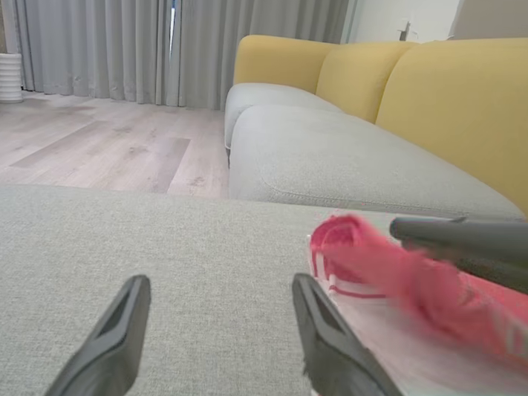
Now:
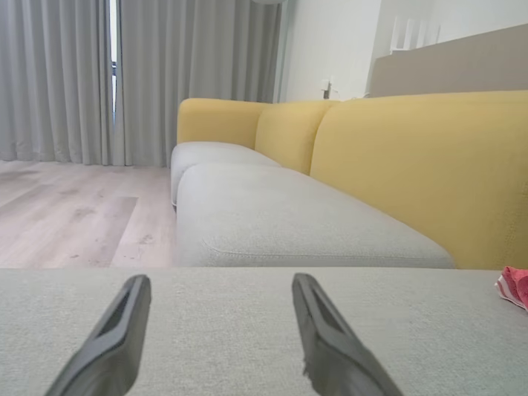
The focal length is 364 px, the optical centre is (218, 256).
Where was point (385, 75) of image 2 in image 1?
[474, 15]
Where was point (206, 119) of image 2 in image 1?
[267, 58]
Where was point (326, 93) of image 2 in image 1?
[403, 34]
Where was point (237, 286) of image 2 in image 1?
[303, 218]
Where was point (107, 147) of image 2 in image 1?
[161, 86]
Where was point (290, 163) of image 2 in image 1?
[355, 110]
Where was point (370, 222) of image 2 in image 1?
[442, 174]
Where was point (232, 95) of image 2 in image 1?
[297, 34]
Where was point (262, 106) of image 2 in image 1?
[328, 47]
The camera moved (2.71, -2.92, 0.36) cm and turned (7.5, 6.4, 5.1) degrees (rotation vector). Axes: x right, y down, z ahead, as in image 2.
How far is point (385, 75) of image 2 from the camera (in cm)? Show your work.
Match in image 1: (474, 15)
Lens distortion: too large to triangulate
Depth by eye ≈ 164.6 cm
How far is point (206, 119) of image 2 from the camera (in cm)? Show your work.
Match in image 1: (267, 58)
Lens distortion: small
Without the rotation = (267, 58) rotated by (-7.5, -6.4, -5.1) degrees = (210, 115)
Disparity in x = 210 − 206 = 4 px, too small to triangulate
Depth by eye ≈ 274.5 cm
